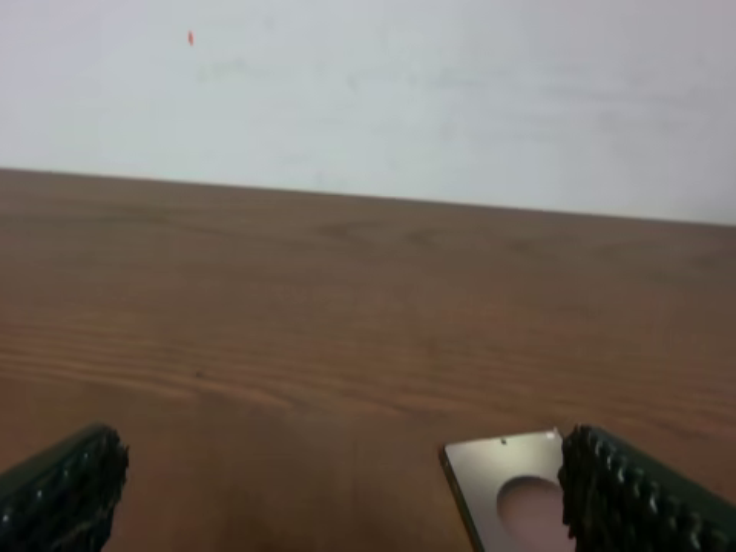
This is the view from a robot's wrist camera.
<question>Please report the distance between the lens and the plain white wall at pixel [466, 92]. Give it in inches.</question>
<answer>21.8</answer>
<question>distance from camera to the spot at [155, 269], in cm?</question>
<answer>44.3</answer>
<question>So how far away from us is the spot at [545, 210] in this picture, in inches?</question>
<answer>24.6</answer>
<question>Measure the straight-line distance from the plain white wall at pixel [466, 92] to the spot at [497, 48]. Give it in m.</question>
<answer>0.053</answer>
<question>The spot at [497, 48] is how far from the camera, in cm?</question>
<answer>53.1</answer>
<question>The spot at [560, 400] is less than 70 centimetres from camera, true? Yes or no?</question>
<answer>Yes.</answer>
